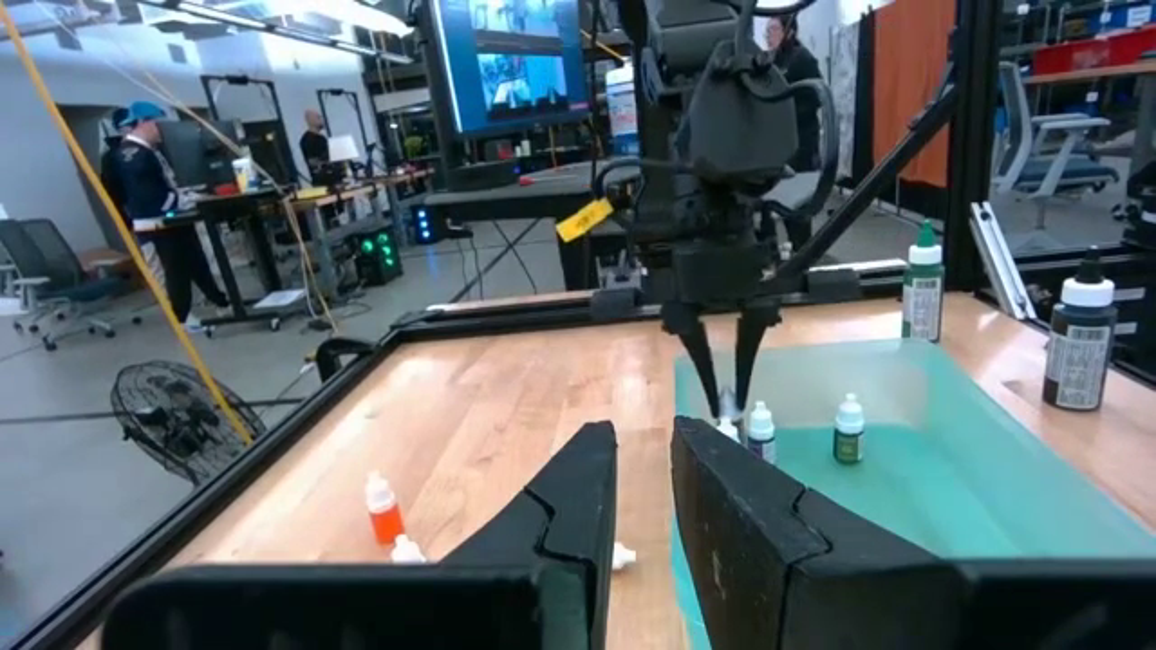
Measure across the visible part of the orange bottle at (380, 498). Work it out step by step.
True size ≈ 4.9 cm
Endpoints: (374, 472), (392, 544)
Apparent size = √((392 - 374)² + (544 - 472)²) = 74 px
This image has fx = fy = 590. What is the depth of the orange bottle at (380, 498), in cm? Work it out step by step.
Depth = focal length × true size / apparent size = 590 × 4.9 / 74 = 39.1 cm
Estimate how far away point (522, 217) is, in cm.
120.9
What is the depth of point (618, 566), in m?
0.34
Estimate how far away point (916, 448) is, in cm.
41.4
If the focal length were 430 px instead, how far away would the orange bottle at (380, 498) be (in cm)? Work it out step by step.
Depth = focal length × true size / apparent size = 430 × 4.9 / 74 = 28.5 cm
